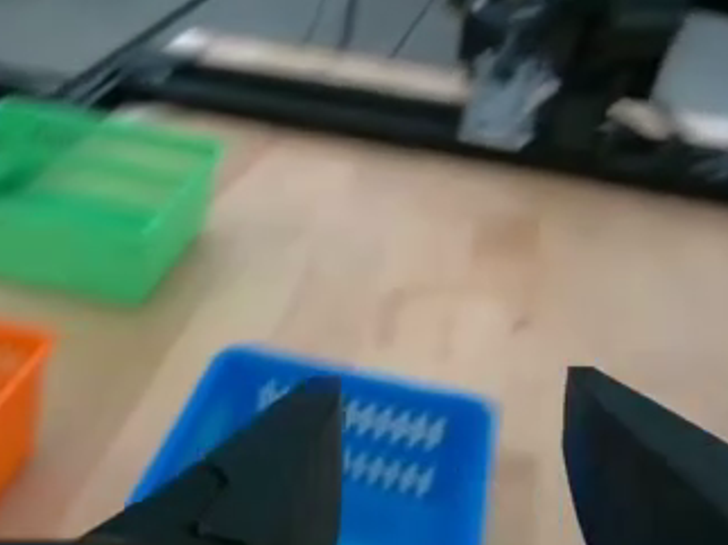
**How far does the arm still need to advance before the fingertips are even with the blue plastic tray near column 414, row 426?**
Approximately 158 mm.

